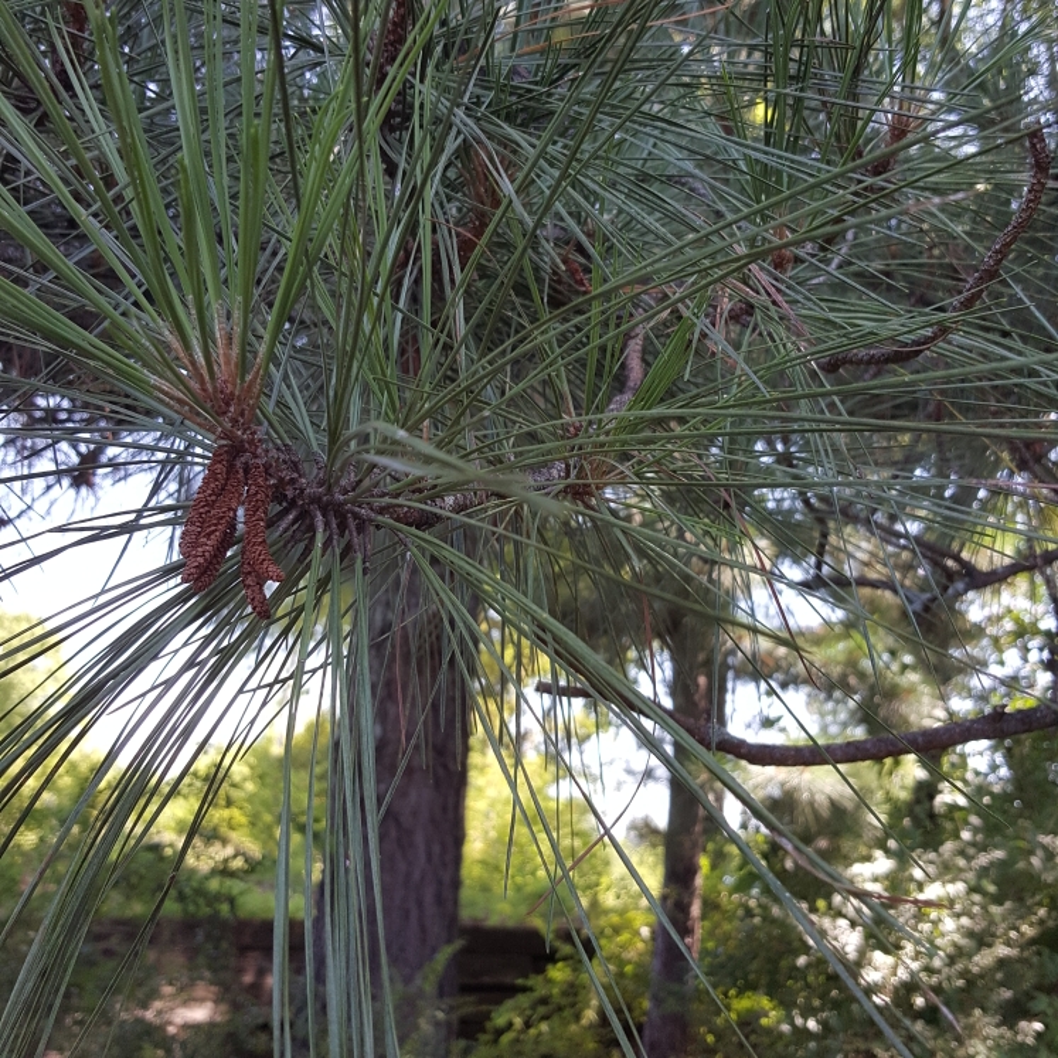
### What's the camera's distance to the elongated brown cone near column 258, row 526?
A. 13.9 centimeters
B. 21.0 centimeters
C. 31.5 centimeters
C. 31.5 centimeters

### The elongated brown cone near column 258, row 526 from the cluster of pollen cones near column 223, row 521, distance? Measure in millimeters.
8 millimeters

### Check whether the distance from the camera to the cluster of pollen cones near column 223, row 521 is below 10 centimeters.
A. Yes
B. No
B. No

